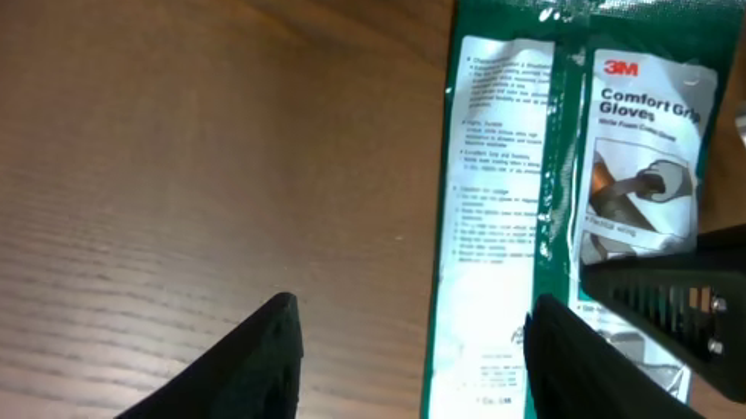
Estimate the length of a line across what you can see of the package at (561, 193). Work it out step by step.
Actual size ≈ 12.4 cm
Opposite edges: (441, 182), (696, 207)
Size in pixels = √((696 − 441)² + (207 − 182)²) = 256 px
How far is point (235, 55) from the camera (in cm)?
23.6
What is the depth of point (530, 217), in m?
0.27
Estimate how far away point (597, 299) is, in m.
0.24
